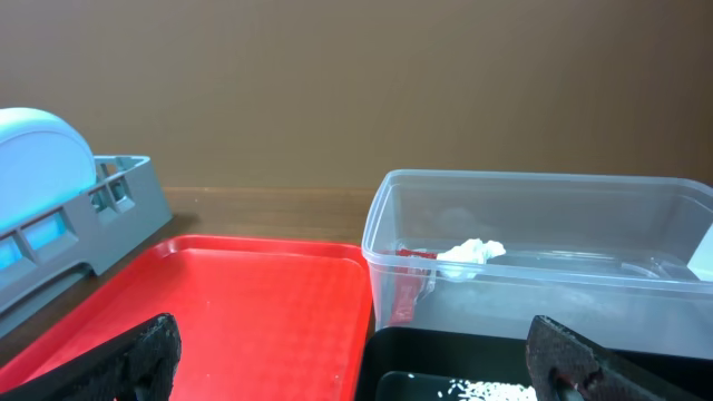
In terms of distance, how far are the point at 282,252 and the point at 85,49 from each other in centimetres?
51.8

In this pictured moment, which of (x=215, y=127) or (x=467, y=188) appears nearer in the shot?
(x=467, y=188)

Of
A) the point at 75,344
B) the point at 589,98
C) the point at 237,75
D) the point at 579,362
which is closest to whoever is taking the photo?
the point at 579,362

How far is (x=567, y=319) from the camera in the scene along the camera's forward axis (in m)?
0.258

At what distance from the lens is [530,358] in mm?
93

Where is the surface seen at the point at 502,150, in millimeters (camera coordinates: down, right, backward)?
(-78, 240, -576)

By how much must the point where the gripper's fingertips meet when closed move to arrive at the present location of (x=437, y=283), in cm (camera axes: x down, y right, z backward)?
(2.7, 6.2, -17.1)

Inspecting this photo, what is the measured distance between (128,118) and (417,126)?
20.64 inches

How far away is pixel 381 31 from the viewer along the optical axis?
0.530 metres

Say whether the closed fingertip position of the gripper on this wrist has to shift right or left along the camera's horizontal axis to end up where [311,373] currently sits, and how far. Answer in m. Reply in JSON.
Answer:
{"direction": "left", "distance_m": 0.035}

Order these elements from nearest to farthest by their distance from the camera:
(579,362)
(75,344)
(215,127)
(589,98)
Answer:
(579,362), (75,344), (589,98), (215,127)

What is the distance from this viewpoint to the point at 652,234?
38.3cm

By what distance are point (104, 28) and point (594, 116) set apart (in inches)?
31.15

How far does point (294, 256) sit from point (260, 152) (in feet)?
0.860

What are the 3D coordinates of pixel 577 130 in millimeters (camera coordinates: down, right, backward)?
(-105, 341, -544)

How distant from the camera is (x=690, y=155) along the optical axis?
0.531m

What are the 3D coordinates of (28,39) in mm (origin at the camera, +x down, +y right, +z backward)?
(-280, -566, -626)

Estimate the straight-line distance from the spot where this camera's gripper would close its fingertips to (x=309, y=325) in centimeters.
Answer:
27.4

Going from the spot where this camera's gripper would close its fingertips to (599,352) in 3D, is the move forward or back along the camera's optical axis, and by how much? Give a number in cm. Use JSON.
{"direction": "back", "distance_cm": 2.4}

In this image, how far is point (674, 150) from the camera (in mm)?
532

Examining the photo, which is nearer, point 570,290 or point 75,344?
point 570,290

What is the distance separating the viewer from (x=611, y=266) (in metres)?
0.392

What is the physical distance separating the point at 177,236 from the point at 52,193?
0.474ft

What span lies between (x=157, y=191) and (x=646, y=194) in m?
0.624

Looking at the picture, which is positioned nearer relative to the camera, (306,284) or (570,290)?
(570,290)

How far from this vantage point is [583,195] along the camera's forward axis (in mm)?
384

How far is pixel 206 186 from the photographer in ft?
2.283
